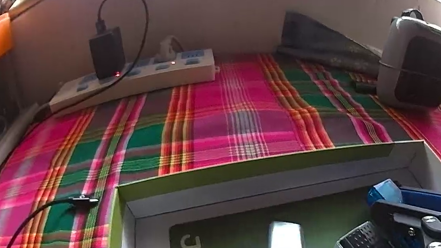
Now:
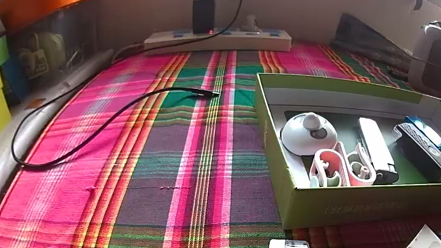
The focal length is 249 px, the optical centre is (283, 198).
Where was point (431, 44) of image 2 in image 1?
[406, 46]
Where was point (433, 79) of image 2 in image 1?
[411, 91]
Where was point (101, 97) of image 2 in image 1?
[4, 204]
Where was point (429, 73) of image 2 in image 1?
[405, 84]
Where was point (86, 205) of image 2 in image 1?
out of view
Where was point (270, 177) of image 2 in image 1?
out of view
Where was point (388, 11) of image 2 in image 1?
[347, 1]
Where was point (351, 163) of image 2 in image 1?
out of view
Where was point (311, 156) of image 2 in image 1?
out of view
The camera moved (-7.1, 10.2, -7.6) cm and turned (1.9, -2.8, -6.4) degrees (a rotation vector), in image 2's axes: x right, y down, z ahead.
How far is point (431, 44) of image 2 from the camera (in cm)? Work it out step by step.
In image 1: (406, 46)
Lens distortion: too large to triangulate
Depth ≈ 30.9 cm
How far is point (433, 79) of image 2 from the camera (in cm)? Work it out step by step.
In image 1: (411, 91)
Lens distortion: too large to triangulate
Depth ≈ 35.3 cm
